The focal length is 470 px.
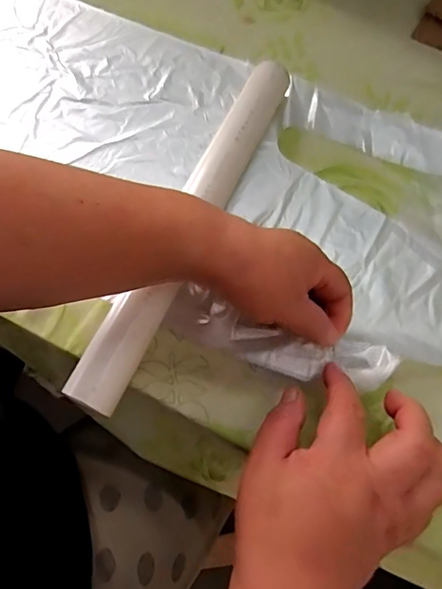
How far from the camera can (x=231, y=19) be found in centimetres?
51.5

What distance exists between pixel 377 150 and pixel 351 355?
219 mm

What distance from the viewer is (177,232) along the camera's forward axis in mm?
276

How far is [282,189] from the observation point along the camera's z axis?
1.444 feet

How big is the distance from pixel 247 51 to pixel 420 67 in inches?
7.40

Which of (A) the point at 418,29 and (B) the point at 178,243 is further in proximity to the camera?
(A) the point at 418,29

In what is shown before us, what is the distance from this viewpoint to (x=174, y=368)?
36.7 centimetres

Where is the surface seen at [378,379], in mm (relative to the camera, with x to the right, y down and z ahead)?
(108, 58, 347)

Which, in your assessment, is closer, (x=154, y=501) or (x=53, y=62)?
(x=154, y=501)

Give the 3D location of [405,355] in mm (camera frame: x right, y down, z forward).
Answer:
(139, 45, 379)

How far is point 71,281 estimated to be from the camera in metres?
0.279

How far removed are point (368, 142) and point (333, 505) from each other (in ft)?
1.102

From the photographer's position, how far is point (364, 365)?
1.158 feet

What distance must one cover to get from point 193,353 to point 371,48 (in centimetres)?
39.8

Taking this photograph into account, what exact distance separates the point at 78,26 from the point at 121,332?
39.6 cm

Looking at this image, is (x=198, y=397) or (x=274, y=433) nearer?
(x=274, y=433)

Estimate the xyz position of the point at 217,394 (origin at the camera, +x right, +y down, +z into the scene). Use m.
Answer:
(-0.004, 0.074, 0.364)

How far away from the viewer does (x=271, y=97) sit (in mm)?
438

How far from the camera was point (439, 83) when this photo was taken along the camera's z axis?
503mm

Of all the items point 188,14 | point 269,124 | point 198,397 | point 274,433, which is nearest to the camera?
point 274,433

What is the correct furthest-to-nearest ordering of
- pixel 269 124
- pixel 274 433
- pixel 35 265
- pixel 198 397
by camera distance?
pixel 269 124
pixel 198 397
pixel 274 433
pixel 35 265

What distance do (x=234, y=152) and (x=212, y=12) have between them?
0.760 feet

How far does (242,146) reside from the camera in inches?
16.48
